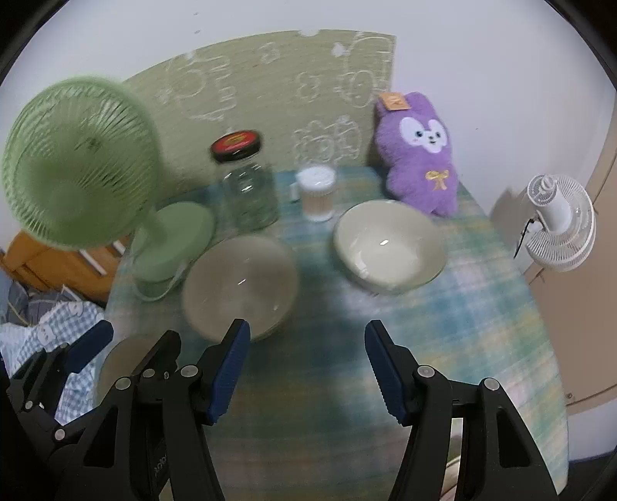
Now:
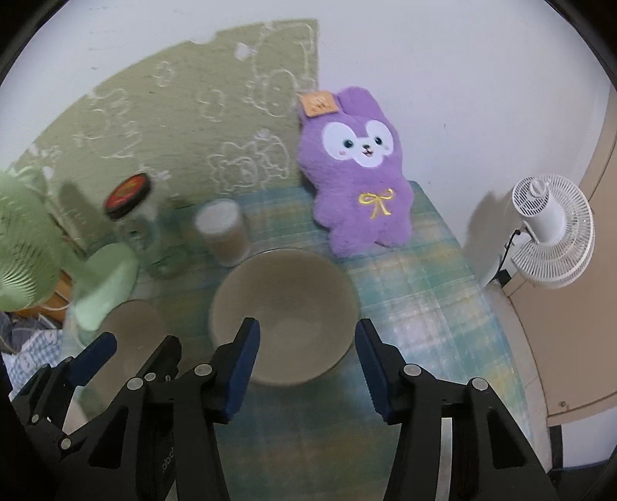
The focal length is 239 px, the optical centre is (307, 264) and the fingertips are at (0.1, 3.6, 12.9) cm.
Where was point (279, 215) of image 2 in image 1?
[353, 187]
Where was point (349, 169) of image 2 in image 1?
[420, 152]
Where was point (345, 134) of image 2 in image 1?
[416, 126]
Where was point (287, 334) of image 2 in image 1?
[387, 267]
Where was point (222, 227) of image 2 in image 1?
[324, 184]
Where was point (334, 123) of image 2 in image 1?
[407, 118]
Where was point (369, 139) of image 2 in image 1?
[432, 133]
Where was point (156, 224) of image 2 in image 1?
[265, 173]
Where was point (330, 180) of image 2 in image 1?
[405, 159]
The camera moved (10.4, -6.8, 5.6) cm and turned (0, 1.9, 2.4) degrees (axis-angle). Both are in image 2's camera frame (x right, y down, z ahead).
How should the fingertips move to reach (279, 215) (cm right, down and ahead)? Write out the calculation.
In image 1: (353, 187)
Lens distortion: small
Without the rotation = (353, 187) rotated by (0, -1.9, -2.4) degrees = (342, 186)
Disparity in x = 342 - 279 = 63 px
Pixels from centre = 342 - 307 = 35 px
Depth = (focal length * move right - pixels from centre * move ahead) / disparity = (239 * 10.4 - 35 * 5.6) / 63 = (2485.6 - 196) / 63 = 2289.6 / 63 = 36.3 cm
Right of the camera ~ -4.3 cm
Down from the camera ~ -7.6 cm
From the fingertips = (right, down, depth) - fingertips = (-4.3, -7.6, 36.3) - (0.1, 3.6, 12.9) = (-4.4, -11.2, 23.4) cm
Between the fingers? no
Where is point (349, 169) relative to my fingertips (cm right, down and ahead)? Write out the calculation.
In image 1: (420, 152)
Lens distortion: too large to triangulate
Depth ~ 24.6 cm
Right of the camera ~ 4.7 cm
Down from the camera ~ -10.5 cm
From the fingertips = (right, down, depth) - fingertips = (4.7, -10.5, 24.6) - (0.1, 3.6, 12.9) = (4.6, -14.1, 11.7) cm
Between the fingers? no
